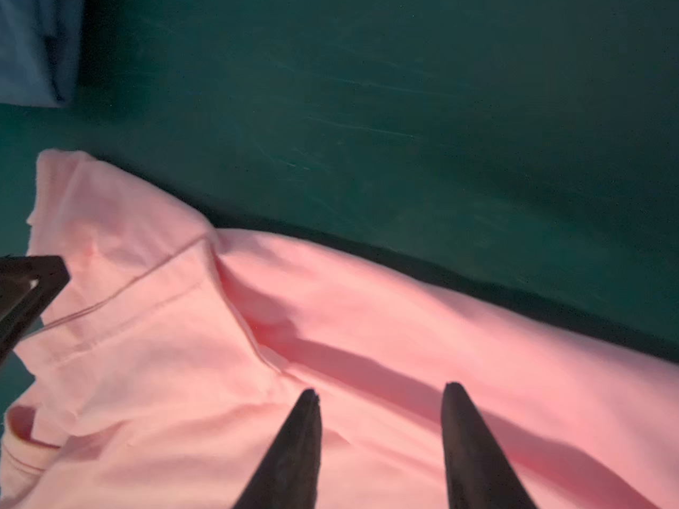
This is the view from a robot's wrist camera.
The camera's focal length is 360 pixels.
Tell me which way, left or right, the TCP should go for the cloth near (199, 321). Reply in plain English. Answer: Measured against the claw, the cloth near (199, 321) lies left.
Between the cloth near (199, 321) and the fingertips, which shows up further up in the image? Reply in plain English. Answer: The cloth near (199, 321) is further up in the image.
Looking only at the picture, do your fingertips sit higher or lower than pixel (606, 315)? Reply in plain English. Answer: In the picture, the fingertips appear lower than pixel (606, 315).
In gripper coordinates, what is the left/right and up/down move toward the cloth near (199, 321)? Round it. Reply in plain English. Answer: The alignment correction needed for the cloth near (199, 321) in the tool frame is 10cm to the left and 6cm down.
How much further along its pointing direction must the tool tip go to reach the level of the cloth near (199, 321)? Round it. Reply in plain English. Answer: The axial distance from the jaws to the cloth near (199, 321) is 10cm.
